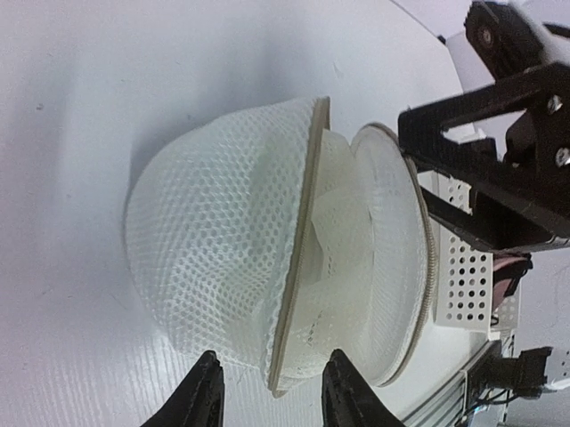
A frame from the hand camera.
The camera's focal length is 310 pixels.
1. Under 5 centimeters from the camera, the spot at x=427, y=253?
No.
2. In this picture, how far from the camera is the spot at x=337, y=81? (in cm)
31.9 centimeters.
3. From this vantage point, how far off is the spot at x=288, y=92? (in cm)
27.1 centimeters.
